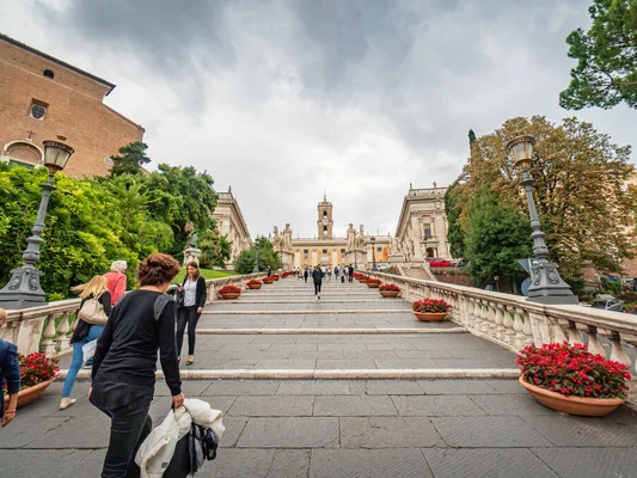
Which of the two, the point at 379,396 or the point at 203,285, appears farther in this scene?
the point at 203,285

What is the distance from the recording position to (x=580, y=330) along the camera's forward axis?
375cm

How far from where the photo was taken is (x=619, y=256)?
55.8ft

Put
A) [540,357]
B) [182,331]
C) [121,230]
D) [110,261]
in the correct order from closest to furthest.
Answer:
[540,357]
[182,331]
[110,261]
[121,230]

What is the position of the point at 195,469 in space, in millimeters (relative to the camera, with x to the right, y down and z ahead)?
(-785, 1481, 1754)

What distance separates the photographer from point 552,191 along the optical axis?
1872 cm

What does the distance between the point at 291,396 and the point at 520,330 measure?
4.38 metres

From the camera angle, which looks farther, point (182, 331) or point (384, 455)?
point (182, 331)

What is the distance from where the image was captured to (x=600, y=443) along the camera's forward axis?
2348 millimetres

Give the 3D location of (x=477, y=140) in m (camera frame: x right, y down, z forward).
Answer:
(13.22, -8.15, 21.64)

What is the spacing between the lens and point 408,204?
5743cm

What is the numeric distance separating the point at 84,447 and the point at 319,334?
15.2ft

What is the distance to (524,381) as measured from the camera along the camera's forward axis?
10.3ft

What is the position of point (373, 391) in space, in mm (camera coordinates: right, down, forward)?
(755, 2052, 3580)

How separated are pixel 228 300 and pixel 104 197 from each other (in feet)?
23.5

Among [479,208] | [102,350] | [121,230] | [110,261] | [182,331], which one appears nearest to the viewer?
[102,350]

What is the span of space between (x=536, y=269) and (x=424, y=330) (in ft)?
9.26

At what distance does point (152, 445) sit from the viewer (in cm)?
172

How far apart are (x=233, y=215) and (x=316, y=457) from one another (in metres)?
56.1

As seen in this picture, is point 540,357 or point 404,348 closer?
point 540,357

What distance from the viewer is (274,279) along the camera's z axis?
26.0 metres

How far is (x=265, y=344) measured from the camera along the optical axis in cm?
587

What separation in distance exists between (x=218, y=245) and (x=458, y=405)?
29.4 metres
